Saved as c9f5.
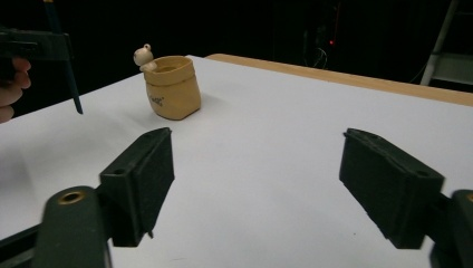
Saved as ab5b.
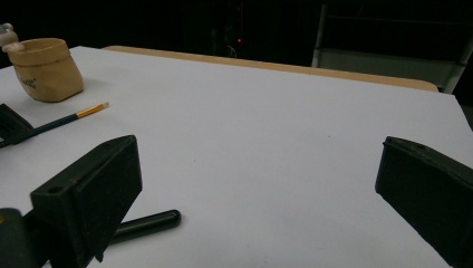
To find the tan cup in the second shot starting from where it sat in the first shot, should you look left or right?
left

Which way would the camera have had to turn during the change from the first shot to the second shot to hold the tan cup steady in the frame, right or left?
left

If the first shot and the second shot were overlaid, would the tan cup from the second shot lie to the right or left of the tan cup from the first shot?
left

